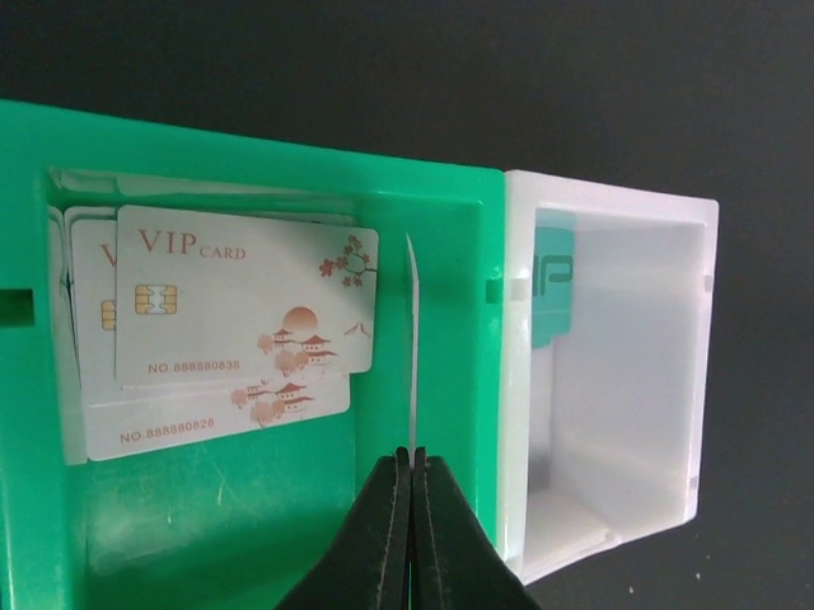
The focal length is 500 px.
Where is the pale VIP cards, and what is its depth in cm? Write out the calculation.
Location: (242, 305)
Opposite edges: (116, 296), (374, 296)
Apparent size = 374 - 116 = 258 px
True size ~ 8.4 cm
Distance from the camera = focal length * true size / apparent size = 500 * 8.4 / 258 = 16.3 cm
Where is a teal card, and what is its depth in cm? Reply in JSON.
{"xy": [551, 286], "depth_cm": 25.3}
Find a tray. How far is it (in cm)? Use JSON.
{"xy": [253, 145], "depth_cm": 10.5}
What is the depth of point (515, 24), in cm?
24.3
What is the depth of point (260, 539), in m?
0.191
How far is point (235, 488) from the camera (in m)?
0.184
